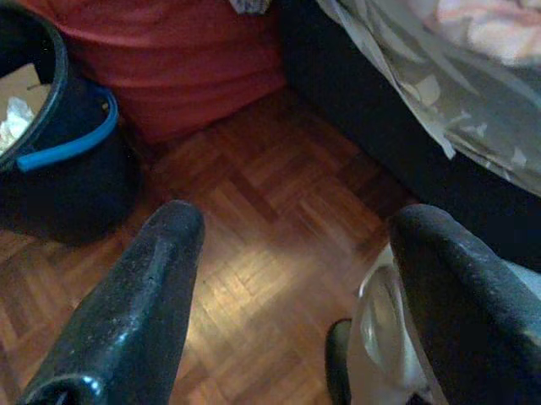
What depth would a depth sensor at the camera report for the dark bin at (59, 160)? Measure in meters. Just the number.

0.389

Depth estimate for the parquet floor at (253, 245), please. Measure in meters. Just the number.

0.600

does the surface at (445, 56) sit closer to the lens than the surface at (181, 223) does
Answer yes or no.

no

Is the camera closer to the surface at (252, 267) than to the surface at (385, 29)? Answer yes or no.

no

